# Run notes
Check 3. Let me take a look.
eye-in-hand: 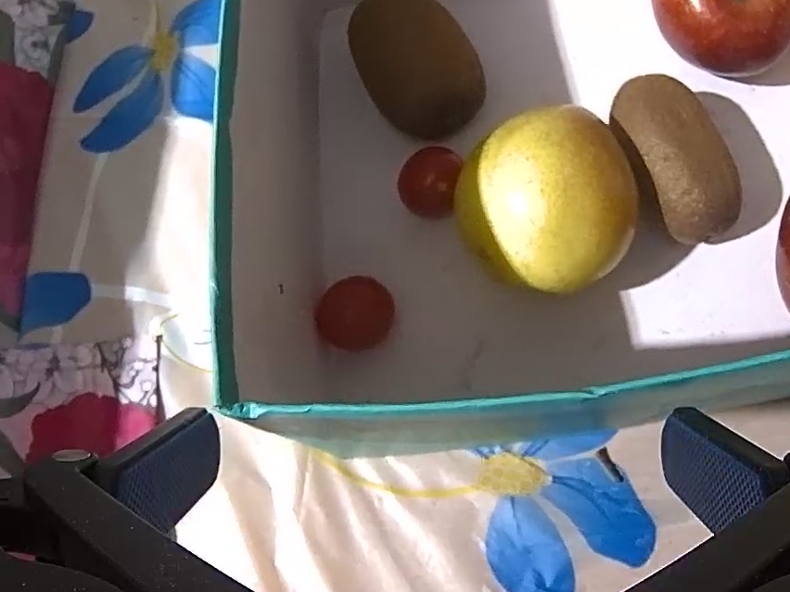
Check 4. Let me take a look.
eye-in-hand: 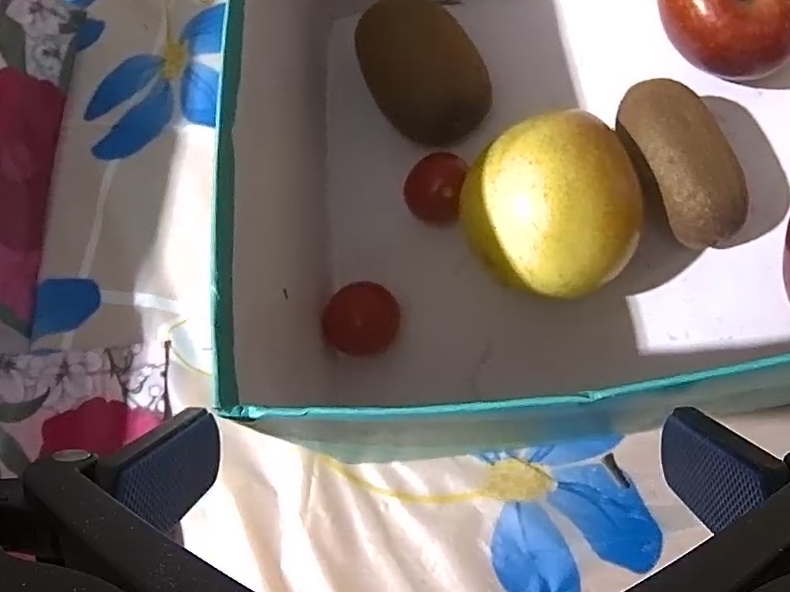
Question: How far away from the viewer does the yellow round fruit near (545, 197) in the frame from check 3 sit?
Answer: I'd say 21.0 cm.

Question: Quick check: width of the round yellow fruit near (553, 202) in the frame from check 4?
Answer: Something like 5.8 cm.

